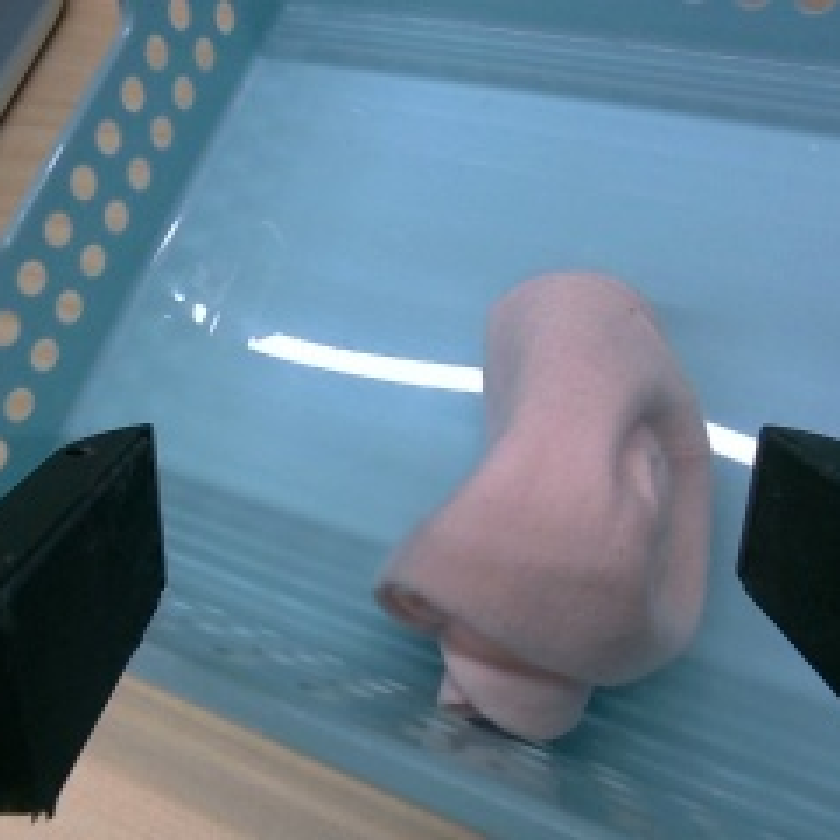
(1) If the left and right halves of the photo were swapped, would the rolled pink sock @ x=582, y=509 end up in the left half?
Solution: Yes.
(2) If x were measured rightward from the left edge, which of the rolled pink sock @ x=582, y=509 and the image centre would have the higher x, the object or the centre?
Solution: The object.
